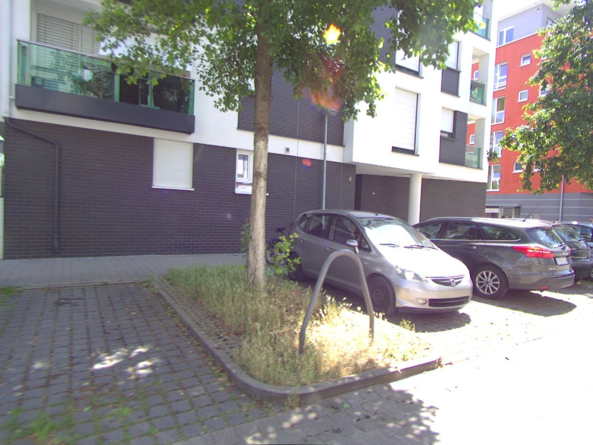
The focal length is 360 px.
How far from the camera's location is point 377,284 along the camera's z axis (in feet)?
18.2

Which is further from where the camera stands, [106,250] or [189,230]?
[189,230]

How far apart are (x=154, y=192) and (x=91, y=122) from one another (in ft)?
7.07

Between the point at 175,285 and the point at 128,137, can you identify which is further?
the point at 128,137

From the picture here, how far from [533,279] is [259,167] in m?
5.19

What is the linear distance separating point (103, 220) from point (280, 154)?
5431 millimetres

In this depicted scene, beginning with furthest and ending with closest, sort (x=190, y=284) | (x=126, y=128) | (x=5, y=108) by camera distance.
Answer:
(x=126, y=128) → (x=5, y=108) → (x=190, y=284)

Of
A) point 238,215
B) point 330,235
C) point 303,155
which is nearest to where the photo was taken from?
point 330,235

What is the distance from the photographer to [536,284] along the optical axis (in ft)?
21.5

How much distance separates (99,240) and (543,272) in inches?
378

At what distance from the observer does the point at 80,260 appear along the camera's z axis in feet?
26.5

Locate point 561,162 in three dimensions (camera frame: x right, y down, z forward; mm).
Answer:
(9043, -1955, 12699)

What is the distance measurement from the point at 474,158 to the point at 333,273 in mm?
13857

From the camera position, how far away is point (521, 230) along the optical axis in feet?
22.6

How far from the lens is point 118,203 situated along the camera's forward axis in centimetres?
917

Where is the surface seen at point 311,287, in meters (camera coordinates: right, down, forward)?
(0.28, 1.16, 6.79)

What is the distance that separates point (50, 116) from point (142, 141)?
2025 mm

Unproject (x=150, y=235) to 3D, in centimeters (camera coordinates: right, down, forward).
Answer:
(-389, 33, 965)

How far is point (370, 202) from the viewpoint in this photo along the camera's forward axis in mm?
16277

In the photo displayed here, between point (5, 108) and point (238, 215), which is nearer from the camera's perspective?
point (5, 108)

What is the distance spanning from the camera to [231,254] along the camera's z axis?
10265 millimetres

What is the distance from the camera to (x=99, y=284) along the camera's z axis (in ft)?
19.8

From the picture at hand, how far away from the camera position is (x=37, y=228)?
326 inches
